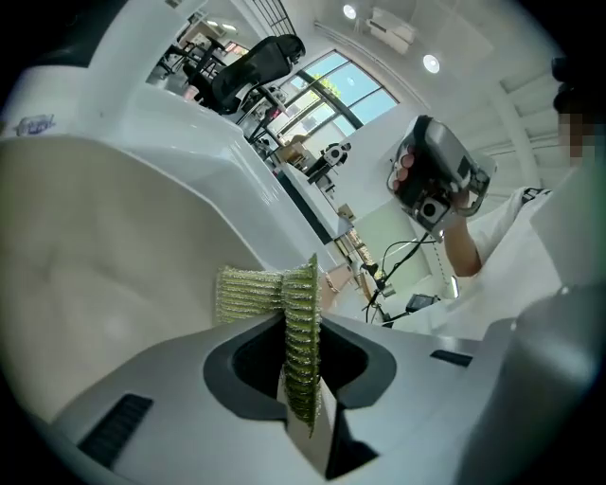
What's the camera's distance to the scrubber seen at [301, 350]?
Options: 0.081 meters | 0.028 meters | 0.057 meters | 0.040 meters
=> 0.081 meters
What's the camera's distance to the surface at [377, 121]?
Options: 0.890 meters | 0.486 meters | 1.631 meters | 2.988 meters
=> 2.988 meters
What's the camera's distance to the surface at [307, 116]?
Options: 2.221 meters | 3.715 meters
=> 3.715 meters
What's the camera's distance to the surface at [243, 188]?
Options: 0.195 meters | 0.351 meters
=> 0.195 meters
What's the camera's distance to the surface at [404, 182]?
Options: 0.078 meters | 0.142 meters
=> 0.142 meters
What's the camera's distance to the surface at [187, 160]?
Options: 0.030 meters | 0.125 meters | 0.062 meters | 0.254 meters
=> 0.125 meters
